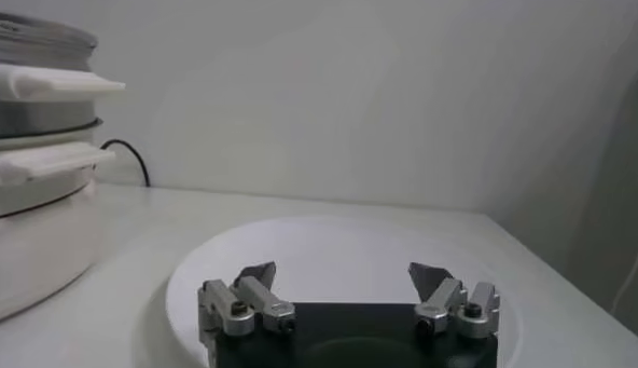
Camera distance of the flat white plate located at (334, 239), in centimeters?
44.1 cm

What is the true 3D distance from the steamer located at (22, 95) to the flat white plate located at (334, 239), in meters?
0.321 m

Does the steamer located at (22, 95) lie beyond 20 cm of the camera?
Yep

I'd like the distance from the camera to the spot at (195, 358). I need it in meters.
0.237 m

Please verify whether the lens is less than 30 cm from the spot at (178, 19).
Nope

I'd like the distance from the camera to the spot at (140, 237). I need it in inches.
17.5 in

